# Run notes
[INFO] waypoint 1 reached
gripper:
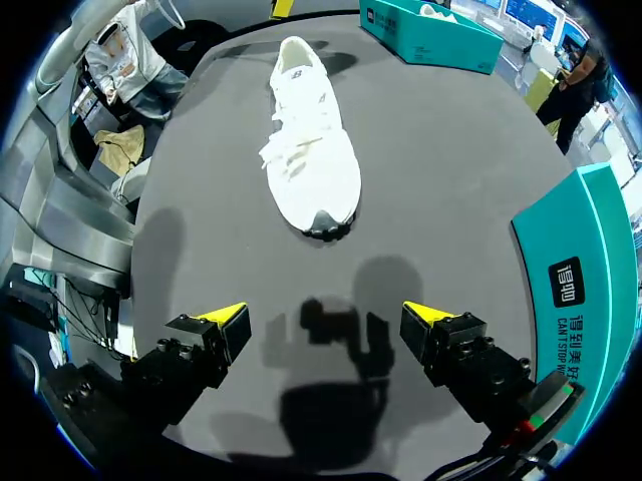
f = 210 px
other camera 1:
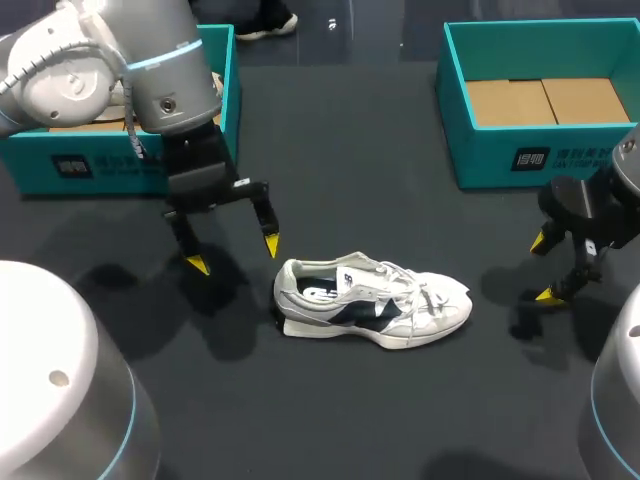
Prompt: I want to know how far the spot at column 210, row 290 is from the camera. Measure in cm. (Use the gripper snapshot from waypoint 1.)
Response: 22.9

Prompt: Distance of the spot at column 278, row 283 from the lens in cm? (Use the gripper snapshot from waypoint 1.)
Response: 22.4

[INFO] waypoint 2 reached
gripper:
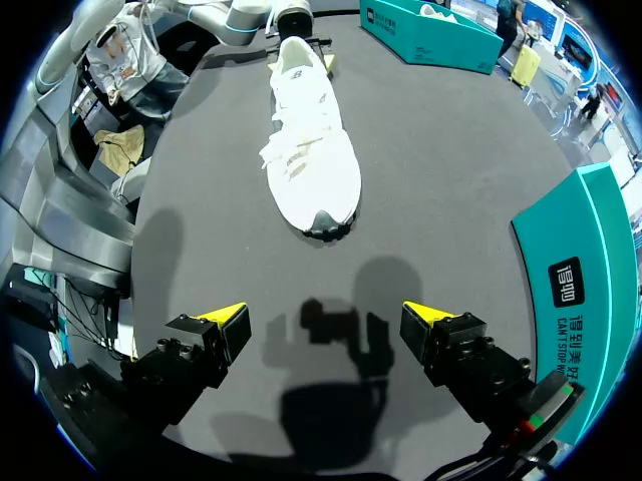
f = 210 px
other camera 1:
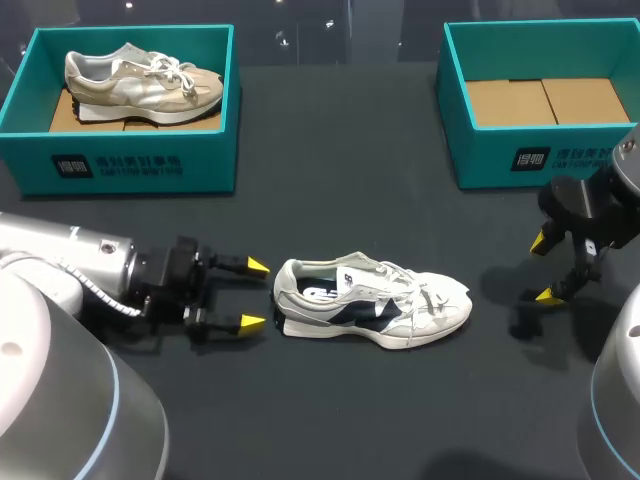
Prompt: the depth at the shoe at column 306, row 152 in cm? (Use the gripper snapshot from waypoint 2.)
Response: 20.3

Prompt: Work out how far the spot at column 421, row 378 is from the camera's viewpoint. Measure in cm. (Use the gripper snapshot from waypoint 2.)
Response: 17.1

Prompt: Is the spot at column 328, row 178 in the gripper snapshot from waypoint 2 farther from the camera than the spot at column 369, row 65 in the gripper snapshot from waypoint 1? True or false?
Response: false

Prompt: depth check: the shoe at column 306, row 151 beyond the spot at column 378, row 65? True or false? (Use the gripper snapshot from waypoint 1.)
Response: false

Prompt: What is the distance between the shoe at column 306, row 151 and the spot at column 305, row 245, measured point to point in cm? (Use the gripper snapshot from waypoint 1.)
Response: 10.2

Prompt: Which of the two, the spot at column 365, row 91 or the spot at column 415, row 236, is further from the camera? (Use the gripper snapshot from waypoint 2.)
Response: spot at column 365, row 91

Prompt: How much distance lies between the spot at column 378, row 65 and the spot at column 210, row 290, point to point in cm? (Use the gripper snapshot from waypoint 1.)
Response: 52.7

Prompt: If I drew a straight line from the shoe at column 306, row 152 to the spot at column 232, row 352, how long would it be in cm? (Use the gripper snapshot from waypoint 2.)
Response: 18.5

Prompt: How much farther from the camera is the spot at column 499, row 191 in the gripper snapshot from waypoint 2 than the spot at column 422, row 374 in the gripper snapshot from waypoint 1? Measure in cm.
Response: 5.8

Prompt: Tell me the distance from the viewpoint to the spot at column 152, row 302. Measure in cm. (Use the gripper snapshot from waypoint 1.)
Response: 22.9

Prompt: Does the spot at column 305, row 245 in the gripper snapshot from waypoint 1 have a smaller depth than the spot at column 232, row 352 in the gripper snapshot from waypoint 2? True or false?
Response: false

